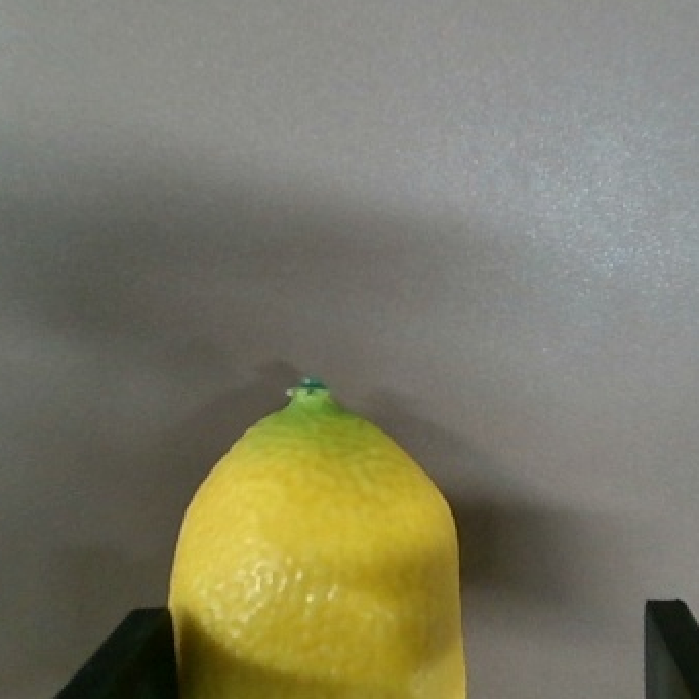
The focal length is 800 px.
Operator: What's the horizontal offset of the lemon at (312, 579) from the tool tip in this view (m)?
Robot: 0.015 metres left.
